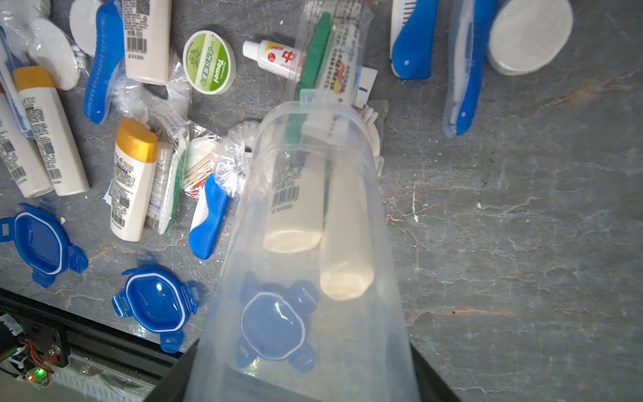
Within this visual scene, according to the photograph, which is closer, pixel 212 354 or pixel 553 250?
pixel 212 354

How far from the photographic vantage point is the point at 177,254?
27.3 centimetres

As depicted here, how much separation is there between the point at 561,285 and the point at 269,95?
288 mm

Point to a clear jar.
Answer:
[375,314]

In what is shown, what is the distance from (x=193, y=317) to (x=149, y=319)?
0.063 metres

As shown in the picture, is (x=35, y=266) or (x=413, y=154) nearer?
(x=413, y=154)

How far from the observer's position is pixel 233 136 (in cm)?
21.4

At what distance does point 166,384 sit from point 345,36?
19.5 centimetres

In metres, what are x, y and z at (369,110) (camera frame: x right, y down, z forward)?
(0.037, -0.068, 0.208)

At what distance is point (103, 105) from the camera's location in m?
0.230

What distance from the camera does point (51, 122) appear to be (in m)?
0.229

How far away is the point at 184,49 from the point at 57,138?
0.164m

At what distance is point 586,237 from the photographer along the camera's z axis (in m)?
0.214

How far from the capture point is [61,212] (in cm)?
28.3

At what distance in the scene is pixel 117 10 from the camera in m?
0.196

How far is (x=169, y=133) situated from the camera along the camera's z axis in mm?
209

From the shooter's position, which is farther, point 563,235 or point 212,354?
point 563,235

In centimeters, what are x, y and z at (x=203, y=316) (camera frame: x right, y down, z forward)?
(-14.5, 13.1, 29.1)
